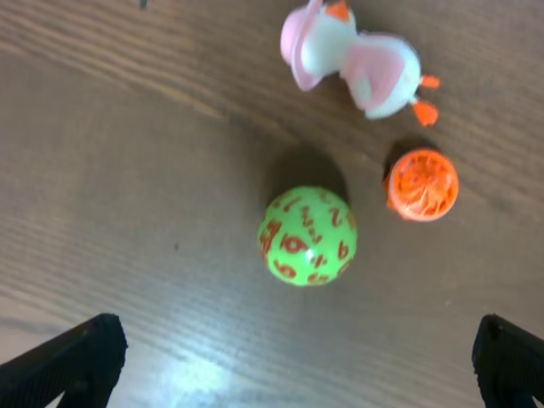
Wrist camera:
the spot at x=219, y=134 distance to camera (centimetres) = 28.9
the spot at x=364, y=113 depth value (centimetres) = 29.3
the spot at x=175, y=102 camera depth (centimetres) = 29.0
which farther the spot at x=336, y=201 or the spot at x=145, y=172 = spot at x=145, y=172
the spot at x=413, y=187 distance from lens (centimetres) = 26.2
